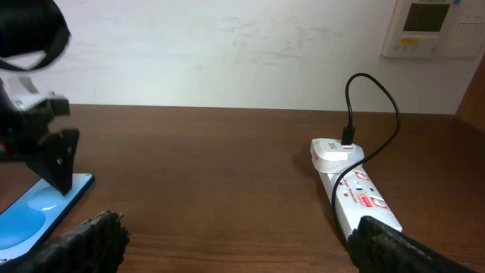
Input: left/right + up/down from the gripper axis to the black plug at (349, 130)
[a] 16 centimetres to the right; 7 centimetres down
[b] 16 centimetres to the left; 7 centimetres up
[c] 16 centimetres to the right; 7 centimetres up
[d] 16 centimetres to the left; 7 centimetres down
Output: a
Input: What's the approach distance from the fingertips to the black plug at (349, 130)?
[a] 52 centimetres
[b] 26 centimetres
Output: b
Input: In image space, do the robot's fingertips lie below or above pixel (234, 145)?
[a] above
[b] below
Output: b
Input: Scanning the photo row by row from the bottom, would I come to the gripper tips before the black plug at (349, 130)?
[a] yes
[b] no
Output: a
